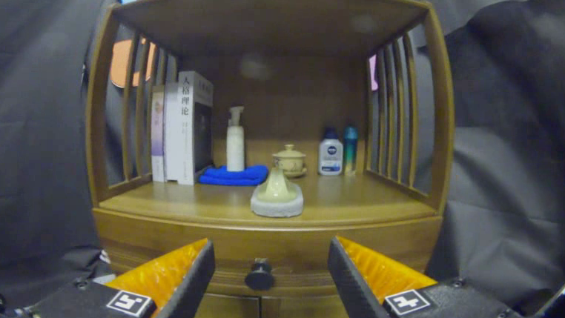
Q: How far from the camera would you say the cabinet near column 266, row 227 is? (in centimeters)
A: 28.4
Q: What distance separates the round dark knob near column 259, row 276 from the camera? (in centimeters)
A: 25.0
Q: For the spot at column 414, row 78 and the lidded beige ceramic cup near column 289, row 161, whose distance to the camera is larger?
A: lidded beige ceramic cup near column 289, row 161
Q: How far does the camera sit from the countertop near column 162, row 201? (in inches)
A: 13.5
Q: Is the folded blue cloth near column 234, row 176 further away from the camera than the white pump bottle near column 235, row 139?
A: No
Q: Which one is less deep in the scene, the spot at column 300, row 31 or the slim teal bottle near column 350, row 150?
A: spot at column 300, row 31
